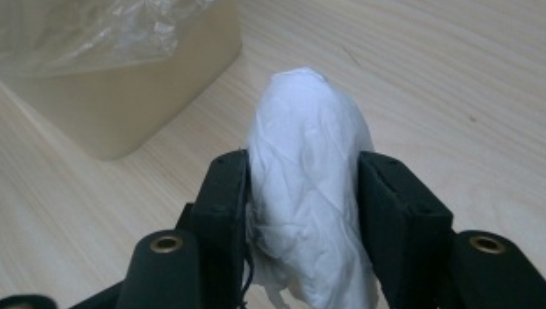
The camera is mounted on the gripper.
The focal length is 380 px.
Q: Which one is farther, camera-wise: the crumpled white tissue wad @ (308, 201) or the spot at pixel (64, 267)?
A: The spot at pixel (64, 267).
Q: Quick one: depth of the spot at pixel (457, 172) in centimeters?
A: 22 cm.
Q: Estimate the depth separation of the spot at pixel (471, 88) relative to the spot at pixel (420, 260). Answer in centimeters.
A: 18 cm.
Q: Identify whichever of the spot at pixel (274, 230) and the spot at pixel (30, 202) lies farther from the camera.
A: The spot at pixel (30, 202).
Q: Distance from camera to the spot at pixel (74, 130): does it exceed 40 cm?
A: No.
